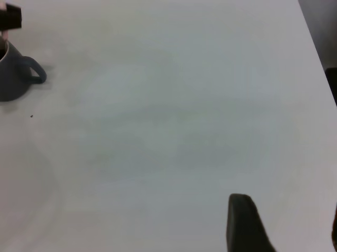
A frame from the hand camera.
Q1. Let me know whether the cup at (13, 78) is farther from the camera than 0.43 m.
A1. Yes.

Q2. How far back from the lens is the surface at (325, 41)? No need to be exact.
A2. 1.13 m.

Q3. Distance from camera to the surface at (186, 108): does it exceed 0.38 m?
A3. Yes.

